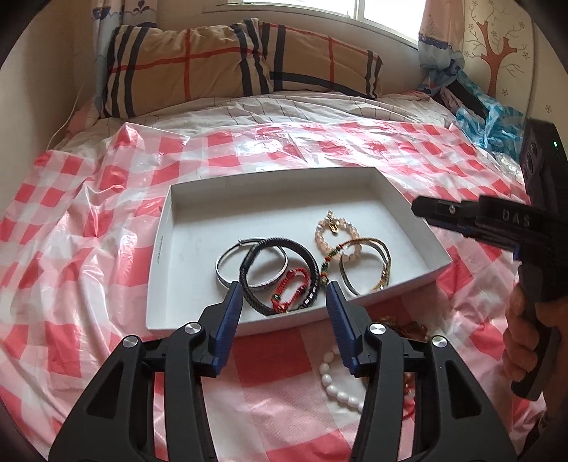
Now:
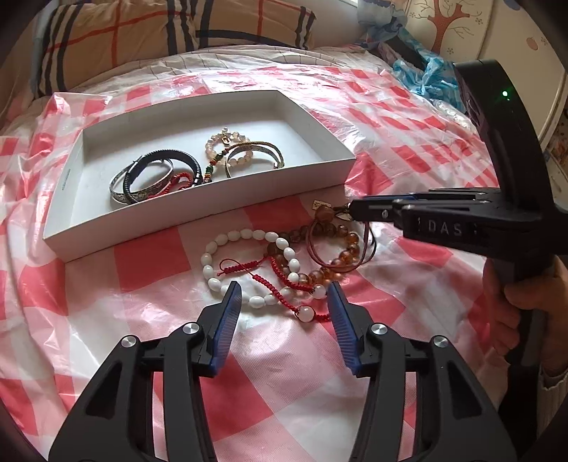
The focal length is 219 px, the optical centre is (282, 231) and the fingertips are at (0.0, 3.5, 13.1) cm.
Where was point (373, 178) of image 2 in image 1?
[459, 274]
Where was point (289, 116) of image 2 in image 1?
[386, 198]
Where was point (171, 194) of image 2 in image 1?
[304, 312]
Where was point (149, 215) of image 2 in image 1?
[279, 324]
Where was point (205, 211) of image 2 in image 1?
[323, 316]
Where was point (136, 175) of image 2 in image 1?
[249, 265]
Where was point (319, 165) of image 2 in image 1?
[425, 275]
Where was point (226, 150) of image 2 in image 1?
[339, 246]
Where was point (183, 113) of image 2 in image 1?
[283, 186]
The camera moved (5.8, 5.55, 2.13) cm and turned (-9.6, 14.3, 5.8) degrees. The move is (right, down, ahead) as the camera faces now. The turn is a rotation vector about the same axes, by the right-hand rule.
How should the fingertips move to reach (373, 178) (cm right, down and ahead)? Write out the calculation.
In image 1: (459, 274)
Lens distortion: too large to triangulate
Depth ≈ 22.7 cm
Right of the camera ≈ 10.3 cm
Down from the camera ≈ -5.9 cm
Offset = (right, down, depth) - fingertips = (10.3, -5.9, 22.7) - (0.0, 3.5, 13.1) = (10.3, -9.4, 9.6) cm
Between the fingers? no
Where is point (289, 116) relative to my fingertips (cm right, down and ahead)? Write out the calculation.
In image 1: (386, 198)
Lens distortion: too large to triangulate
Depth ≈ 27.7 cm
Right of the camera ≈ 1.0 cm
Down from the camera ≈ -16.0 cm
Offset = (right, down, depth) - fingertips = (1.0, -16.0, 27.7) - (0.0, 3.5, 13.1) = (1.0, -19.5, 14.6) cm
Between the fingers? no
